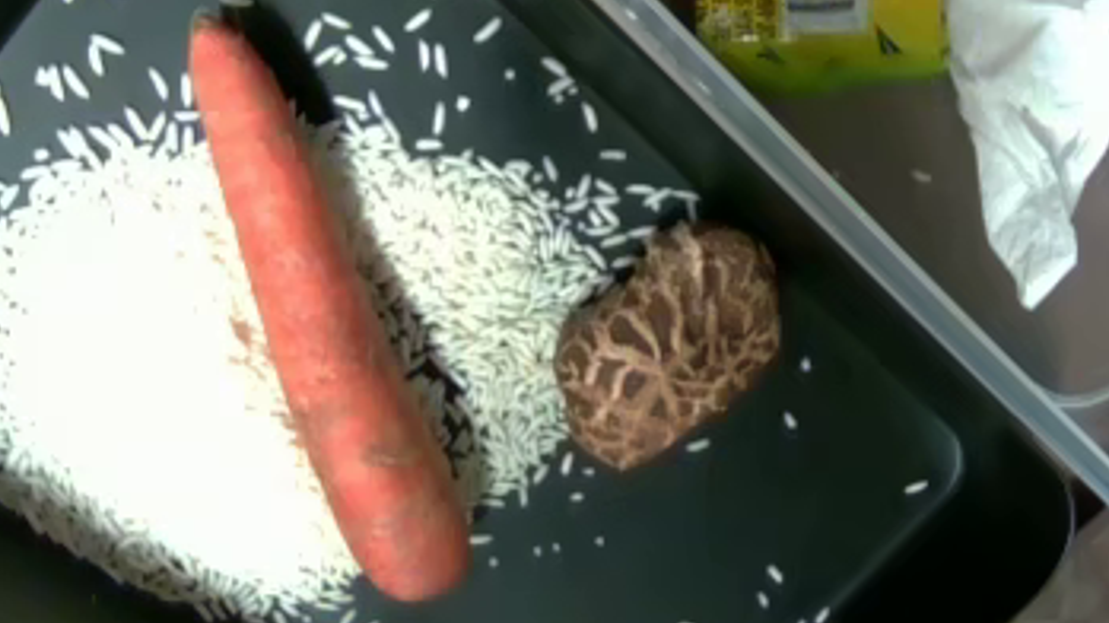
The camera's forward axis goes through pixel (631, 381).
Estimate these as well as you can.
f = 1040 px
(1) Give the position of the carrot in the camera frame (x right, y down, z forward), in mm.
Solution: (-59, 13, 227)
